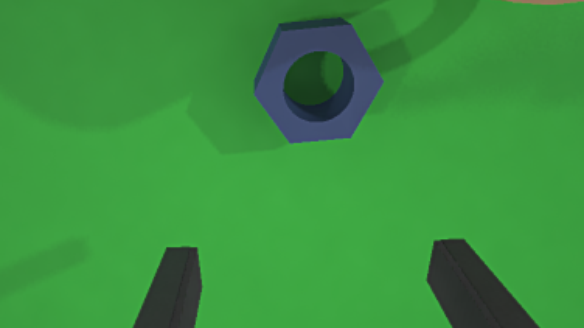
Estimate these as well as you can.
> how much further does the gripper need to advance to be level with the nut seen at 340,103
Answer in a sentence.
To be level with the nut seen at 340,103, the gripper must still advance 7.6 cm.
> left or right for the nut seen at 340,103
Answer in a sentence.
To bring the tool in line with the nut seen at 340,103, nudge it right.
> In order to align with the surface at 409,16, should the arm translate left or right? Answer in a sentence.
With the gripper as reference, the surface at 409,16 sits to the right.
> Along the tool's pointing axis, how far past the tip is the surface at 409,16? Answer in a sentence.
The along-axis distance from the fingertips to the surface at 409,16 works out to 8.8 cm.
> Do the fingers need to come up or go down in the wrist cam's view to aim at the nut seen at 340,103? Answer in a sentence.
In image space, the end effector points at the nut seen at 340,103 after moving up.
